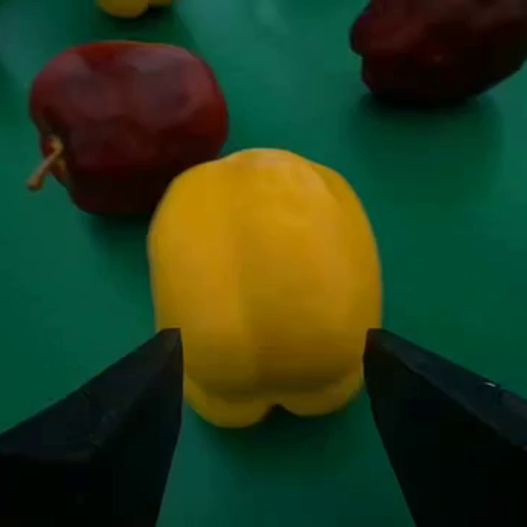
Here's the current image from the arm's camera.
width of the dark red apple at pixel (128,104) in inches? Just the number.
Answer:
3.2
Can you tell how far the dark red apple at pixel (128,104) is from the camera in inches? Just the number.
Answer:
7.5
